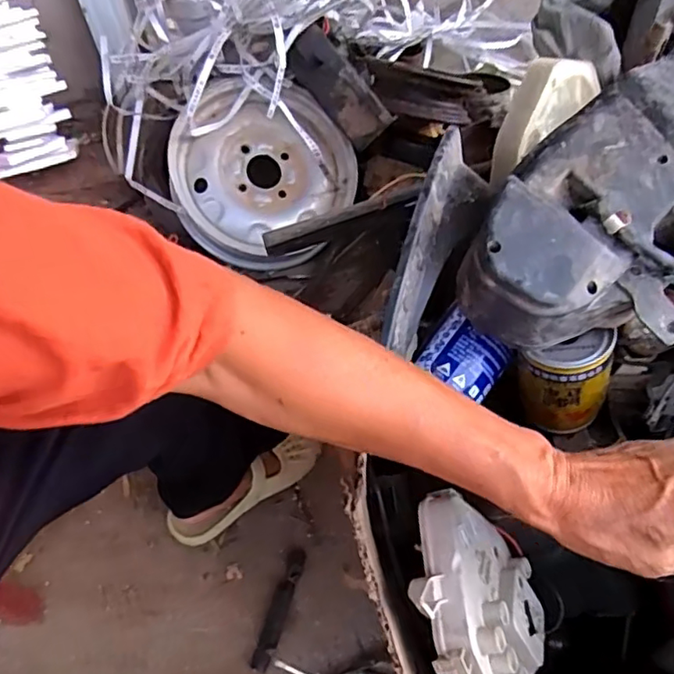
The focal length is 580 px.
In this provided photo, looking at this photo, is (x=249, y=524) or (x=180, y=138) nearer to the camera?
(x=249, y=524)

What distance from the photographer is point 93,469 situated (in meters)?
0.47

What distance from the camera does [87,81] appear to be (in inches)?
49.84

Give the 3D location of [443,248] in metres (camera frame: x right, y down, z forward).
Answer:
(0.072, -0.059, 0.404)

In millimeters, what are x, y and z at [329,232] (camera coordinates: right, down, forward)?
(-14, -177, 1015)

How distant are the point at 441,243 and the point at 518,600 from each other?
0.27 metres

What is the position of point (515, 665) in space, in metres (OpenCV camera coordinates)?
(0.121, 0.224, 0.380)

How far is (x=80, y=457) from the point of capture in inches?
17.85

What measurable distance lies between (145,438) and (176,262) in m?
0.27

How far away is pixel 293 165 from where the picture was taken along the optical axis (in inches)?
40.71

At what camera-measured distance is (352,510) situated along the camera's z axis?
0.41 m

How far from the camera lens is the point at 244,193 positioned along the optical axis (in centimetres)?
100.7

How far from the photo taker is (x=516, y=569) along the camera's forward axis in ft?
1.46

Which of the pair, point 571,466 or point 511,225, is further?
point 511,225

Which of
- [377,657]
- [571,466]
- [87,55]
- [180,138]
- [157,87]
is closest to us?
[571,466]

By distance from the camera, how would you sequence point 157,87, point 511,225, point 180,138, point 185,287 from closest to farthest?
point 185,287 < point 511,225 < point 180,138 < point 157,87

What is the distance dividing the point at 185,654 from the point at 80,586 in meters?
0.17

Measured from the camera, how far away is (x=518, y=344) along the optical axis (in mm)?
400

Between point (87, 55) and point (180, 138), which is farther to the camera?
point (87, 55)

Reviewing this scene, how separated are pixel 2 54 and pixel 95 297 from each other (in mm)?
1082

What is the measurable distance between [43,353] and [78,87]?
1268 millimetres

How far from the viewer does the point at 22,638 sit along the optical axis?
728mm

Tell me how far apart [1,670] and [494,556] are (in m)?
0.67
